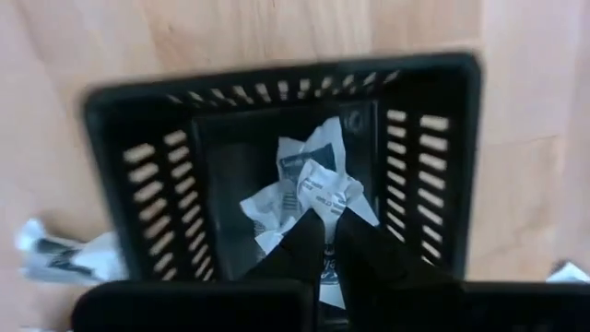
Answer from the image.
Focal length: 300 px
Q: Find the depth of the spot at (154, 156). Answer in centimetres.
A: 10.7 centimetres.
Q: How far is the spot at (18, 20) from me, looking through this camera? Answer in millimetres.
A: 121 millimetres.
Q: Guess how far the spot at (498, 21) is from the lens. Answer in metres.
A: 0.130 metres.
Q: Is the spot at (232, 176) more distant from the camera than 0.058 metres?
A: Yep.
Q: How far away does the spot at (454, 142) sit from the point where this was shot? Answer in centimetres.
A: 9.4 centimetres.
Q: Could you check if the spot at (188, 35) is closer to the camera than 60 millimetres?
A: Nope.
